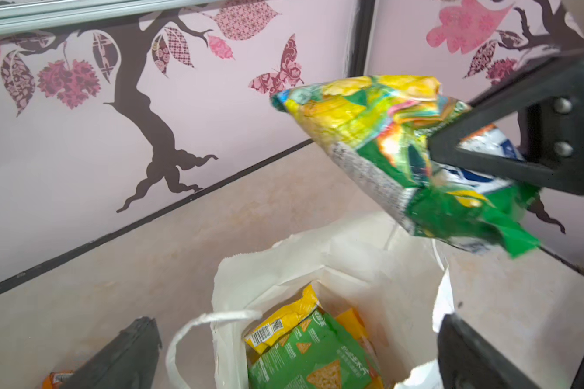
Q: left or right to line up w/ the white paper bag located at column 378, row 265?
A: Right, I think.
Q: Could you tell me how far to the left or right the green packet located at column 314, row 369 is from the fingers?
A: From here, 2.7 centimeters to the right.
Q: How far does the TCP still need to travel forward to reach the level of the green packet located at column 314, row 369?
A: 15.1 centimeters ahead.
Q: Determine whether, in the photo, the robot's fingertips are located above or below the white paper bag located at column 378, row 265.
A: In the photo, the robot's fingertips are below the white paper bag located at column 378, row 265.
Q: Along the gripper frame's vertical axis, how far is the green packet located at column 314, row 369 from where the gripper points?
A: Jog 27.4 centimeters down.
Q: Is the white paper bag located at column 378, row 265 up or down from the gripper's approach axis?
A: It's down in the gripper's frame.
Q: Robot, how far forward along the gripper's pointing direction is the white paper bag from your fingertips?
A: Around 23.5 centimeters to go.
